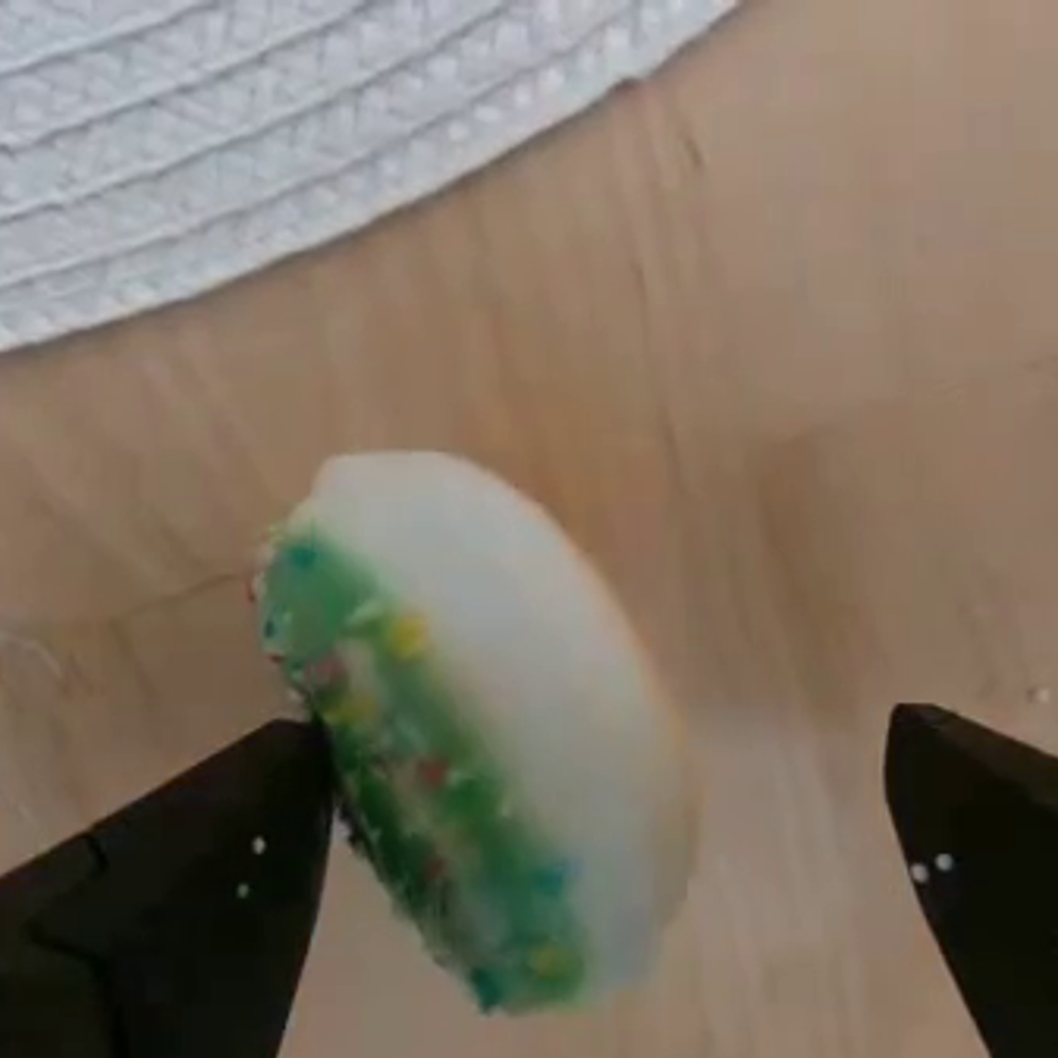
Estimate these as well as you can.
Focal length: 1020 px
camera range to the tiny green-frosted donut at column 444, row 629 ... 8.9 centimeters
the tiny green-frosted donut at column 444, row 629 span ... 5.4 centimeters
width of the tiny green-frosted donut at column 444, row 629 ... 3.0 centimeters
